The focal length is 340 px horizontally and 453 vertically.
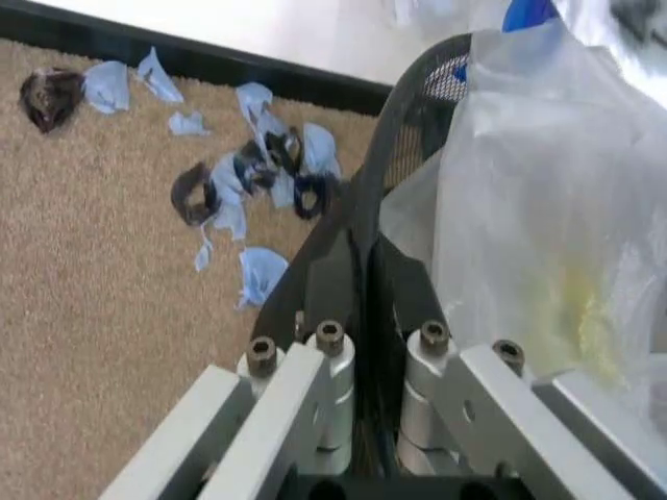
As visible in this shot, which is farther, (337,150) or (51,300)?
(337,150)

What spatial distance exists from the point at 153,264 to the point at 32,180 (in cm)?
15.2

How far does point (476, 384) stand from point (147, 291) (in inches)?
16.53

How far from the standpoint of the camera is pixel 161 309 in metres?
0.405

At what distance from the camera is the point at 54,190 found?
1.300ft

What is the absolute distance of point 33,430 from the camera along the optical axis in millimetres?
348

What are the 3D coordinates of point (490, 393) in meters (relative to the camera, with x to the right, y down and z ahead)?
(0.031, 0.021, 0.068)

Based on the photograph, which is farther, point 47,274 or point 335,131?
point 335,131

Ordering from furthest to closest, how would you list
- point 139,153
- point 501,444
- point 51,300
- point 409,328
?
point 139,153 > point 51,300 > point 409,328 > point 501,444

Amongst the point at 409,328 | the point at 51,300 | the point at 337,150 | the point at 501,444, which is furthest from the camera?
the point at 337,150

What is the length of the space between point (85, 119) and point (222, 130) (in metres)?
0.166

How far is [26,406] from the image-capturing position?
350 millimetres

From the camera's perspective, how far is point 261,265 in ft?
1.457

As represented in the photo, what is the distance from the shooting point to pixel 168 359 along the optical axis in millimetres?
395

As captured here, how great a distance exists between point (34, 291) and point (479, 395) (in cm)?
47.1

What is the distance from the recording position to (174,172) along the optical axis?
0.443 m

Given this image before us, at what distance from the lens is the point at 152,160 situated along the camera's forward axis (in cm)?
43.8

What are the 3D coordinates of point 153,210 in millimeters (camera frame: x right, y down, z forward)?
(-228, -39, 427)

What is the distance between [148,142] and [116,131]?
0.039 metres

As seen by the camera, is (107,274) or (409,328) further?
(107,274)

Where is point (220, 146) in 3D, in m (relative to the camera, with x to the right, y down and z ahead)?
(-0.154, -0.108, 0.460)

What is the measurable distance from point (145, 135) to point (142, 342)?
0.657 ft

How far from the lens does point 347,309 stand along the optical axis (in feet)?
0.316
